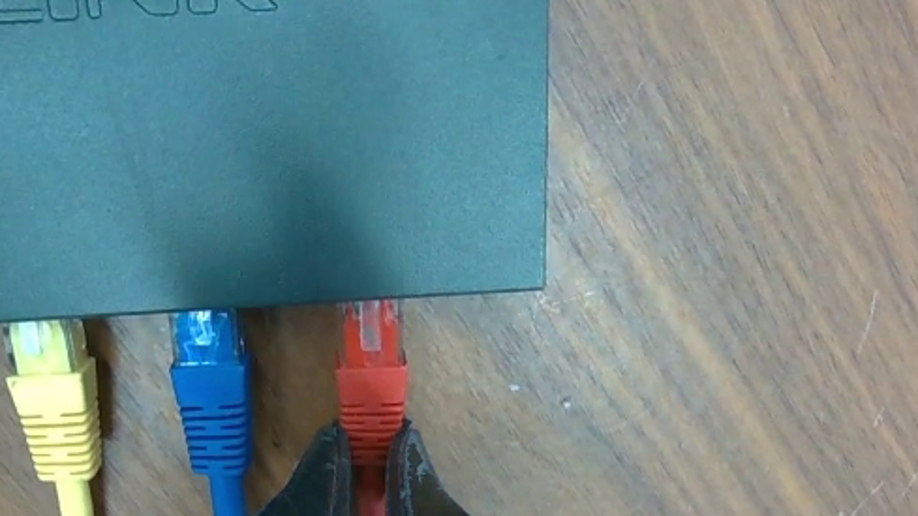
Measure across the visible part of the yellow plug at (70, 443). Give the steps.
True span ≈ 1.2 cm
Opposite edges: (29, 446), (100, 441)
Span in the image = √((100 - 29)² + (446 - 441)²) = 71 px
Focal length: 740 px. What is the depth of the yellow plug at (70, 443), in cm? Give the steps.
Depth = focal length · true span / span in the image = 740 · 1.2 / 71 = 12.5 cm
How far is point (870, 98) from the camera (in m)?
0.14
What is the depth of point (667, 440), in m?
0.16
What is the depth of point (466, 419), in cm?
15.3
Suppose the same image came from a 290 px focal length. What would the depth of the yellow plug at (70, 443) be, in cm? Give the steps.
Depth = focal length · true span / span in the image = 290 · 1.2 / 71 = 4.9 cm
